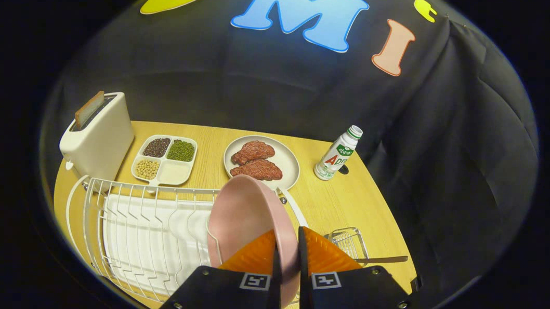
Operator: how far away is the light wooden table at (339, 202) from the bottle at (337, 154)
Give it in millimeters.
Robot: about 159 mm
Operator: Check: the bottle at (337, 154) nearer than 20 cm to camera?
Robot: no
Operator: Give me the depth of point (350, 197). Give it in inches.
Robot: about 18.3 in
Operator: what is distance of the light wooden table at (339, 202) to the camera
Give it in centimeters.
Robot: about 43.8 cm
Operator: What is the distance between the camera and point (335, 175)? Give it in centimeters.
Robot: about 52.6 cm
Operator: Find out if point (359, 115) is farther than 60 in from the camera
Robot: no
